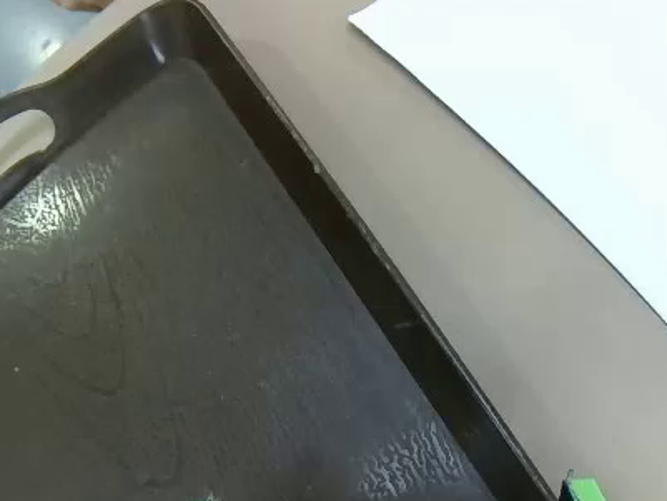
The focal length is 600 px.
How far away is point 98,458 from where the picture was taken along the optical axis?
0.839 feet

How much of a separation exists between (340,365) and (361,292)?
0.104ft

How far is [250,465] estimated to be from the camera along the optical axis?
241 millimetres

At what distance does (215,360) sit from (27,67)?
68.16 inches

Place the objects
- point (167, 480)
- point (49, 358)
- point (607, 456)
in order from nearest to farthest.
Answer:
point (607, 456) < point (167, 480) < point (49, 358)

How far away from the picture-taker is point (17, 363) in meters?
0.28

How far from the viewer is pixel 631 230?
0.779 feet

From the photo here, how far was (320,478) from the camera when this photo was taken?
0.23m

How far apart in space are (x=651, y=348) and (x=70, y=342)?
10.52 inches

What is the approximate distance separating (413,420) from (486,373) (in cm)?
3.6

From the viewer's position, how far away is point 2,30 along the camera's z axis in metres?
1.69

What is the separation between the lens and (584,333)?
23.1 cm

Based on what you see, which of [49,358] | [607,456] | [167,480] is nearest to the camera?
[607,456]

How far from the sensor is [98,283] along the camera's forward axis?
10.94 inches

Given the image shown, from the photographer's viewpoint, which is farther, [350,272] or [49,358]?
[49,358]

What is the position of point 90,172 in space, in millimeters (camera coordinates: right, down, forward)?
(-127, -43, 296)

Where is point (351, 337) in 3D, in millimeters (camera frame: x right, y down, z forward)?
(7, 36, 246)

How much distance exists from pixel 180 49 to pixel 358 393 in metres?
0.20

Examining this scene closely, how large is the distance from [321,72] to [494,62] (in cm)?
8.3

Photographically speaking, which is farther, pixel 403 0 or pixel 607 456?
pixel 403 0

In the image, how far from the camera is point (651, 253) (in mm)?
233

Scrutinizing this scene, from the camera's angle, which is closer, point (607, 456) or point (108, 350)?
point (607, 456)

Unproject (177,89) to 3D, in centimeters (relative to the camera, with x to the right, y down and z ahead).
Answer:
(-8.1, -8.4, 29.7)
